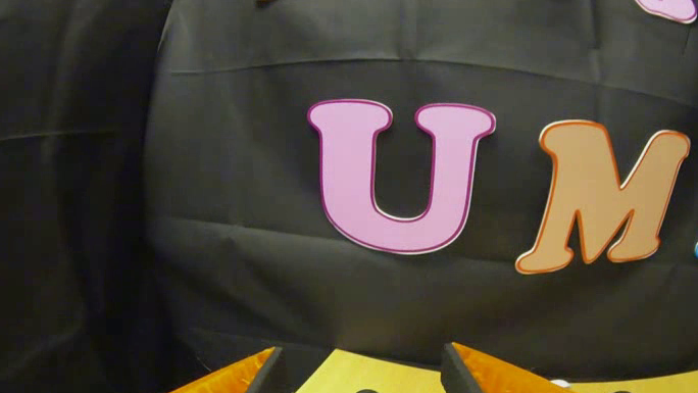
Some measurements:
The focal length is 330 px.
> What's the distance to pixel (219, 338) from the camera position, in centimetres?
77.5 centimetres from the camera.
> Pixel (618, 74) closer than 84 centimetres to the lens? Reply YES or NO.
YES.
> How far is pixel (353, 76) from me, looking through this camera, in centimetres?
Estimated at 51.7 centimetres.
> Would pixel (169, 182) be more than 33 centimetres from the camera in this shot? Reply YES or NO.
YES.
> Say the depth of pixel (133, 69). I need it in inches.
It's about 21.4 inches away.
